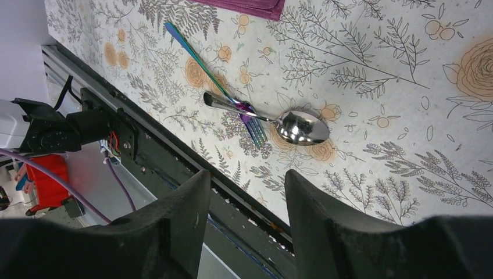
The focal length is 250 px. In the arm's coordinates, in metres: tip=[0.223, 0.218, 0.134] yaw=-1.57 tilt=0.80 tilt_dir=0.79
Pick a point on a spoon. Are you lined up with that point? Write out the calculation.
Spoon: pixel (302, 130)
Going straight down, the gripper lands at: (326, 124)
Error right in the picture ≈ -0.022 m
Error up in the picture ≈ -0.008 m
Picture right, in the arm's axes = (cos(yaw), sin(yaw)) = (cos(-1.57), sin(-1.57)) = (0.001, -1.000)
Picture up, in the arm's axes = (-sin(yaw), cos(yaw)) = (1.000, 0.001)
Move = error right × picture right + error up × picture up = -0.022 × (0.001, -1.000) + (-0.008) × (1.000, 0.001) = (-0.008, 0.022) m
New position = tip + move = (0.223, 0.218) + (-0.008, 0.022) = (0.215, 0.240) m
Length of the move = √((-0.008)² + 0.022²) = 0.023 m
Lined up (within 0.02 m)? 0.023 ≥ 0.02, so no
